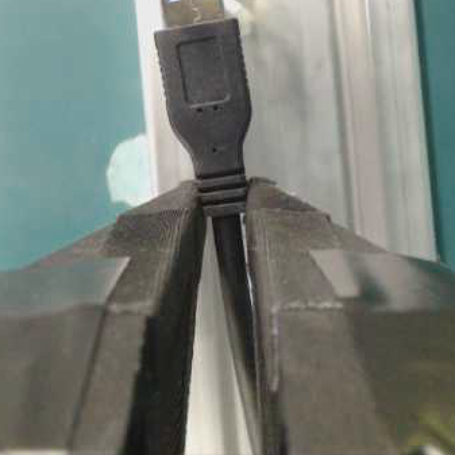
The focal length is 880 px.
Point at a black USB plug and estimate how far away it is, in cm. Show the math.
Location: (199, 46)
Edge pixels: (165, 93), (246, 80)
Size in pixels = √((246 − 165)² + (93 − 80)²) = 82 px
Actual size ≈ 1.5 cm
Distance = focal length × actual size ÷ size in pixels = 880 × 1.5 ÷ 82 = 16.1 cm
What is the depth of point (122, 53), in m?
0.21
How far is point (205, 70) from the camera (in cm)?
15.7
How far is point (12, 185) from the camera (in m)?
0.21
